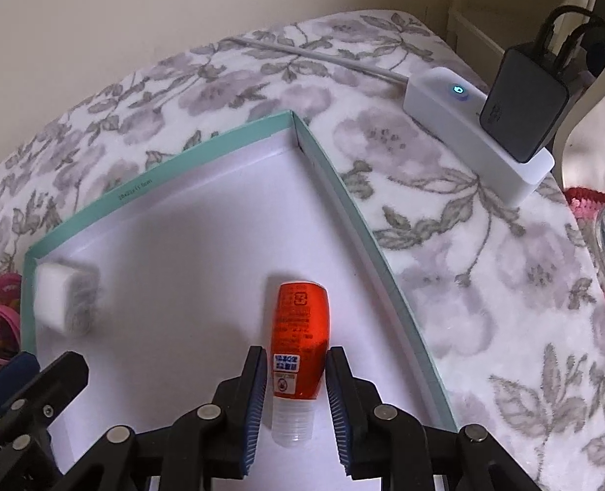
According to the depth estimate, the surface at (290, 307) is 0.13 m from the camera.
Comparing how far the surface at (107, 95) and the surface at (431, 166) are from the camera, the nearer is the surface at (431, 166).
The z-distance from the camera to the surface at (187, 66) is 0.28 m.
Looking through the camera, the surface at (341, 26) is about 0.28 m away.
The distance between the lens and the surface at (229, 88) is 0.24 m.
